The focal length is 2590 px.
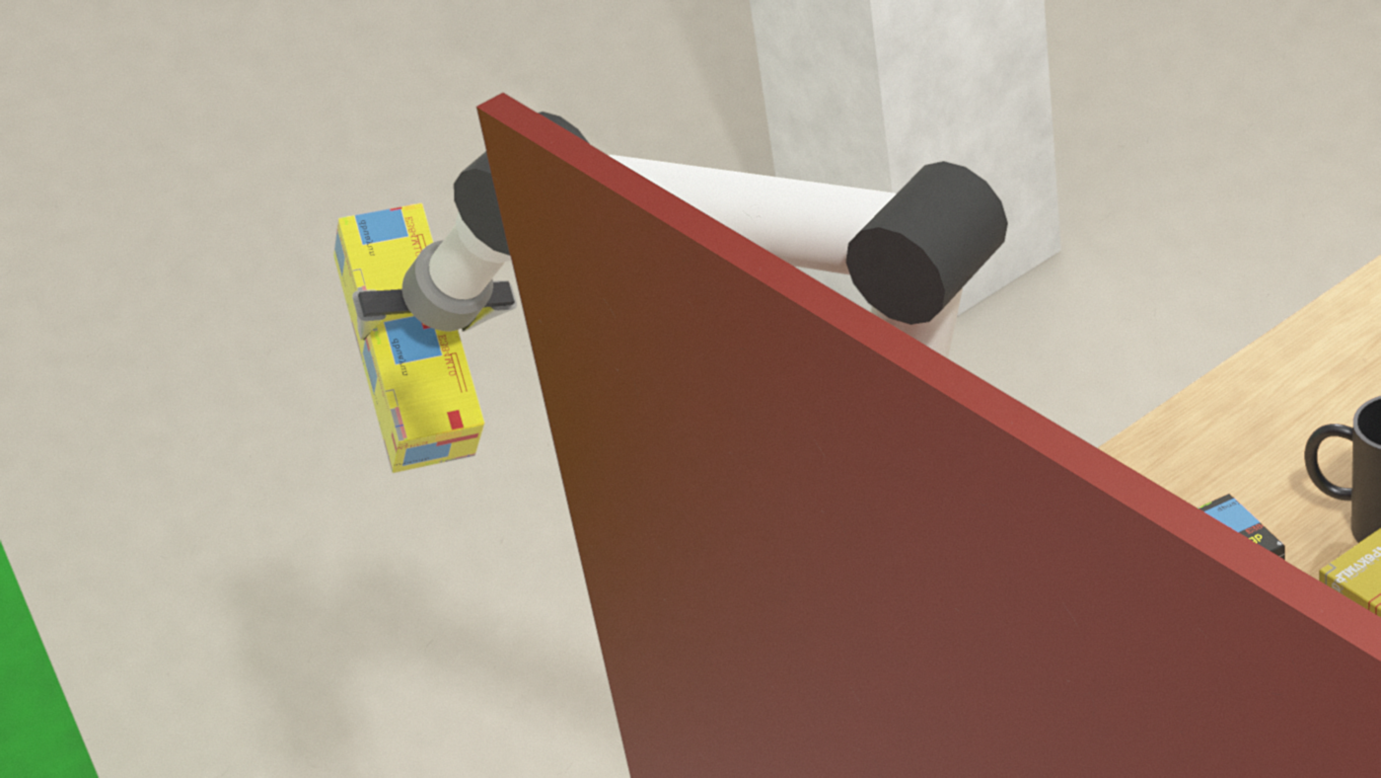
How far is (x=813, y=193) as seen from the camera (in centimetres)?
168.9

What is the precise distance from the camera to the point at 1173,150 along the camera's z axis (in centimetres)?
384.4

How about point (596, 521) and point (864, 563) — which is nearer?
point (864, 563)

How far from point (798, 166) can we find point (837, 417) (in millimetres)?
2233

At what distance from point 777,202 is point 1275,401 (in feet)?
1.88

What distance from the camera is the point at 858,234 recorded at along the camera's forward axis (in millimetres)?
1628

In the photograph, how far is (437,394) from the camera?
6.616 ft

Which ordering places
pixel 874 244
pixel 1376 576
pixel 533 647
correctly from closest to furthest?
1. pixel 874 244
2. pixel 1376 576
3. pixel 533 647

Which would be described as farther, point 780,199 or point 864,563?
point 780,199

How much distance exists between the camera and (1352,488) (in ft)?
6.29

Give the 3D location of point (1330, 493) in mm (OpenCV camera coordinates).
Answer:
(480, 78, 1942)

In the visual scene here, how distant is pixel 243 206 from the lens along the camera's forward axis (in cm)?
409.4

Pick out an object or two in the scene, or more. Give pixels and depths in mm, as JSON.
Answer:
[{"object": "mug", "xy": [1363, 467], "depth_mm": 1883}]

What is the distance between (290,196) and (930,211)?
260.3cm

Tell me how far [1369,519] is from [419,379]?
0.73 m

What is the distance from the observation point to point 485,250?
1898 millimetres

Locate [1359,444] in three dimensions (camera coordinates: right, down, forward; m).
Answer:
(0.485, 0.040, 1.876)

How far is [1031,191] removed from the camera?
11.763ft
